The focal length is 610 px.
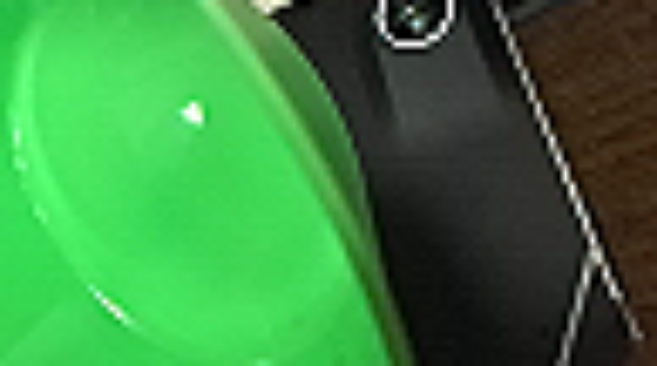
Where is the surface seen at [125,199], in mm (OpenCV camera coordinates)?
(-59, 5, 174)

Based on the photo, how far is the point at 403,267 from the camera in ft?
1.36

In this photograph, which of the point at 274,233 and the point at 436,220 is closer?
the point at 274,233

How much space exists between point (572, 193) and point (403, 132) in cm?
11.5

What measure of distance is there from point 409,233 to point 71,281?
269mm

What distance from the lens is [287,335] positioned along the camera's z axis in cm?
17.0

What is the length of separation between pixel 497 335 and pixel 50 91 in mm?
304

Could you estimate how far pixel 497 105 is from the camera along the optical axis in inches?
16.96

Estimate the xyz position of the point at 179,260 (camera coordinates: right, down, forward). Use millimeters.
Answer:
(-43, 23, 175)

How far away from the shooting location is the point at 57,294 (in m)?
0.19

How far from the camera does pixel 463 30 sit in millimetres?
447

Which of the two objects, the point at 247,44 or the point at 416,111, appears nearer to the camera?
the point at 247,44

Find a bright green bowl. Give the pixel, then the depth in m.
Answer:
(84,220), 0.182 m

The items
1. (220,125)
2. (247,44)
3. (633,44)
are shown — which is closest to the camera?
(247,44)

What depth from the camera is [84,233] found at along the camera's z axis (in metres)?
0.18

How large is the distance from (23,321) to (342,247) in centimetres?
13.6

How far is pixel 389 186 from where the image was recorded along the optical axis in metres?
0.43

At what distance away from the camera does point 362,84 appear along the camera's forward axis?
1.505 feet
